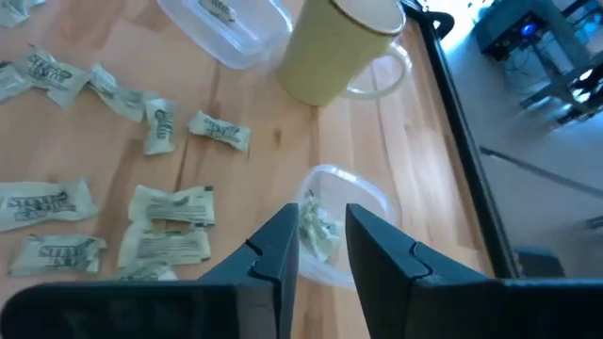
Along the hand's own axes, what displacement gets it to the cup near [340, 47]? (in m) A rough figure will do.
right 0.03 metres / up 0.06 metres / forward 0.21 metres
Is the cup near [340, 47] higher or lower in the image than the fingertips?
higher
